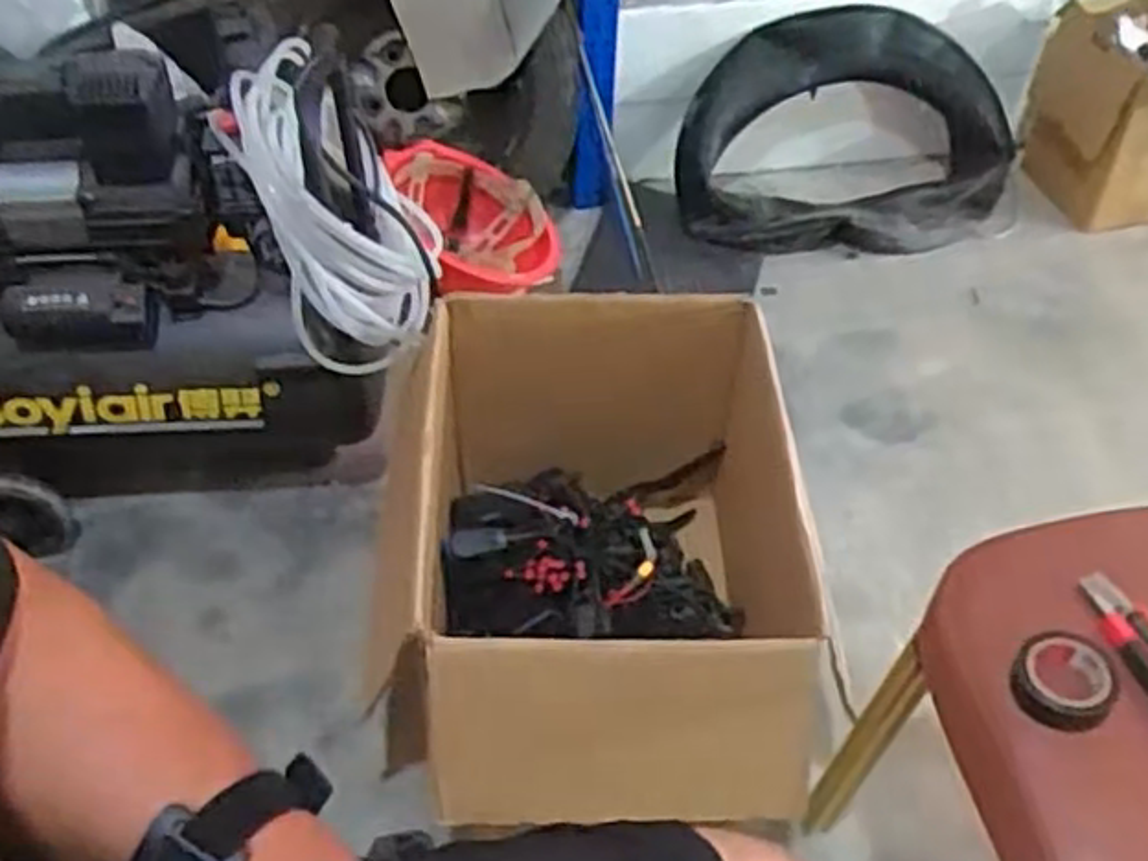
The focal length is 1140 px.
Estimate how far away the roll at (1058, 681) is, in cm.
64.3
